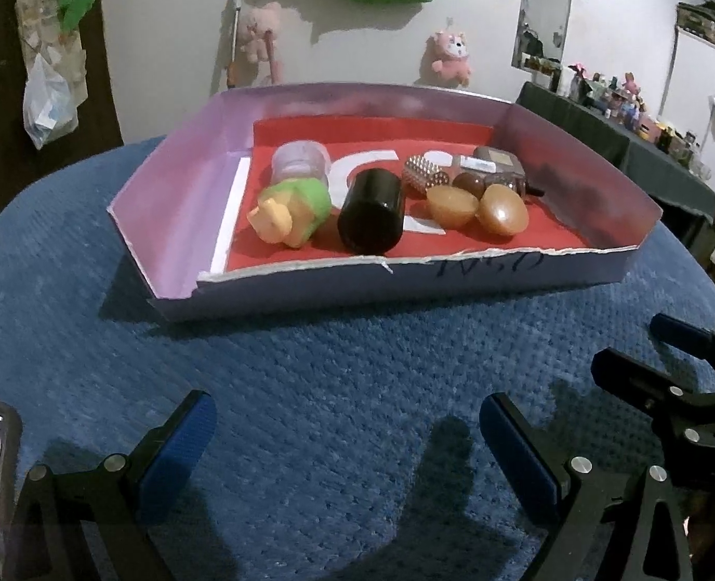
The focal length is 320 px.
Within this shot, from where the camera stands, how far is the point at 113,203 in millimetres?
93

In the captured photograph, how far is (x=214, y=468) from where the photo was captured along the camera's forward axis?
9.7cm

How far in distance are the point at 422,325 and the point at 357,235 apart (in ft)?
0.192

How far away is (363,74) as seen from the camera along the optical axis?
109.5 cm

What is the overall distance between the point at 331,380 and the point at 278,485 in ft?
0.160

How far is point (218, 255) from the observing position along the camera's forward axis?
17.7 cm

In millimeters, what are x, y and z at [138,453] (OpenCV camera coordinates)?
(-57, 42, 61)

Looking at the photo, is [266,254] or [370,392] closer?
[370,392]

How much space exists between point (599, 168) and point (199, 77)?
1378 mm

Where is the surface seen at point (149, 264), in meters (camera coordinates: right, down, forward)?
(-0.093, -0.013, 0.122)

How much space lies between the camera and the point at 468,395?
126 millimetres

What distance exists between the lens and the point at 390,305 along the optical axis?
0.157 metres

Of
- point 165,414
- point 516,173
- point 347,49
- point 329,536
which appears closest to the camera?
point 329,536

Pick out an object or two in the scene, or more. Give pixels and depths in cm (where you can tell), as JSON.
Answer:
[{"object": "lilac box", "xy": [176, 190], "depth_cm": 16.3}, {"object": "clear jar", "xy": [299, 156]}, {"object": "grey case", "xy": [496, 160], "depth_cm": 25.9}, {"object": "black cylinder", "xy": [372, 212], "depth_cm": 16.0}]

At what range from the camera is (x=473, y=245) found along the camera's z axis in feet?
0.648

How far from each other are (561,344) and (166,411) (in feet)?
0.643

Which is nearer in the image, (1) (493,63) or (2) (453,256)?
(2) (453,256)

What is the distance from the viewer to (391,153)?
0.954 feet
